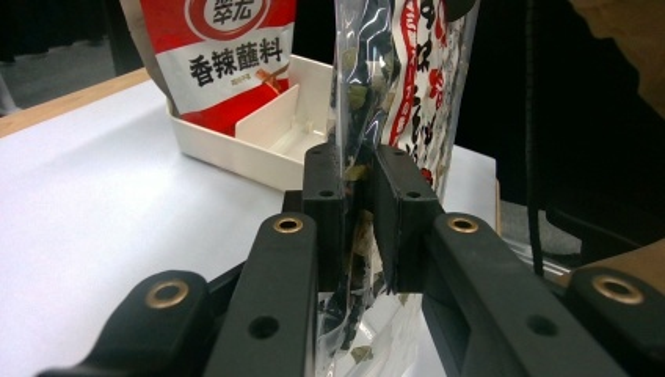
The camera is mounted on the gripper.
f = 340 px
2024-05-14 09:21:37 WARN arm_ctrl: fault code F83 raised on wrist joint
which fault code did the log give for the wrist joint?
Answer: The log gives fault code F83.
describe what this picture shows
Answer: A black two-jaw gripper is at a clear plastic packet over a white table, with a red and white packet and a white divided tray behind it.
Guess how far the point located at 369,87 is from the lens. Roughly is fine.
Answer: 103 millimeters
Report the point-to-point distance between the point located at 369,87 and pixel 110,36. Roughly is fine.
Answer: 1494 millimeters
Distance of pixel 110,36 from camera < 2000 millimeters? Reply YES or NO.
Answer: YES
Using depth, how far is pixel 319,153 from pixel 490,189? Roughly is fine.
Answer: 362 millimeters
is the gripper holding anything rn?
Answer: Yes, it has a clear plastic packet with dark contents and printed writing between its jaws.
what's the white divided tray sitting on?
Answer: a white tabletop
